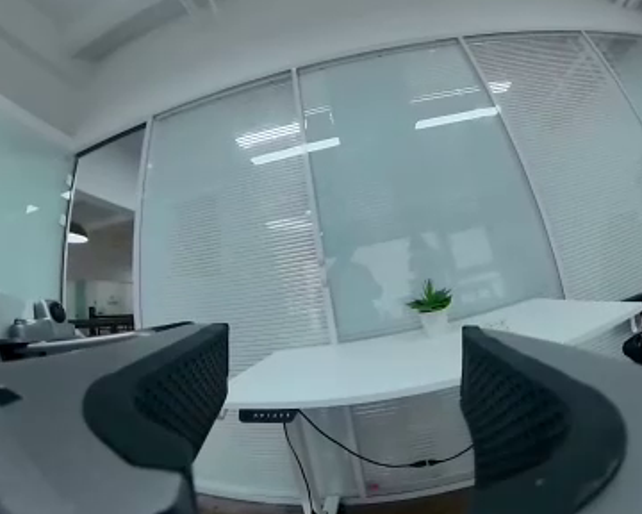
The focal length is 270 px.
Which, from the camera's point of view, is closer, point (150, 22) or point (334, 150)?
point (334, 150)

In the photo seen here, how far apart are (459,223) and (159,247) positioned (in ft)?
4.998

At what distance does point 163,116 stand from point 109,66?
1.161 m

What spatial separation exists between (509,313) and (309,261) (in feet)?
2.788

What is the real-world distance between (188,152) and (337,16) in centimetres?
129.9

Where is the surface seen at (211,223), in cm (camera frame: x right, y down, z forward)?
(-56.2, -15.4, 133.6)

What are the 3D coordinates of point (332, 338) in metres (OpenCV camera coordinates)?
(0.047, 0.346, 1.159)

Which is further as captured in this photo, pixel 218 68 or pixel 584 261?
pixel 218 68

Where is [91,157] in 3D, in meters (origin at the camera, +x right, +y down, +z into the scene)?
(-1.811, -0.675, 1.678)

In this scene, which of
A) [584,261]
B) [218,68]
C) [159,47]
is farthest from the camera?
[159,47]

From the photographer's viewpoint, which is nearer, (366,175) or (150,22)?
(366,175)

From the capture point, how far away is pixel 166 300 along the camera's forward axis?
1.341 m

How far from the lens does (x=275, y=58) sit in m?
1.356

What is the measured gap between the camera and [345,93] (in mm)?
1267

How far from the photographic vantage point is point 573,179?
38.60 inches

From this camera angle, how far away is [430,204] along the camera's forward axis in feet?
3.732

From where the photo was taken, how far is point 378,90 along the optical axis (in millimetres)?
1231

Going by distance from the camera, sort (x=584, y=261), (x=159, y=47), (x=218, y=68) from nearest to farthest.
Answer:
(x=584, y=261), (x=218, y=68), (x=159, y=47)

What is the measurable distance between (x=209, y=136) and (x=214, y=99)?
0.278m

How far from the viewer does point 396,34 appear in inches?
48.07

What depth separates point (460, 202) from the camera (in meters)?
1.111

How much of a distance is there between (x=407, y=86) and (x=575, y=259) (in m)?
1.215

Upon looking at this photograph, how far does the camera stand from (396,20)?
1230 millimetres
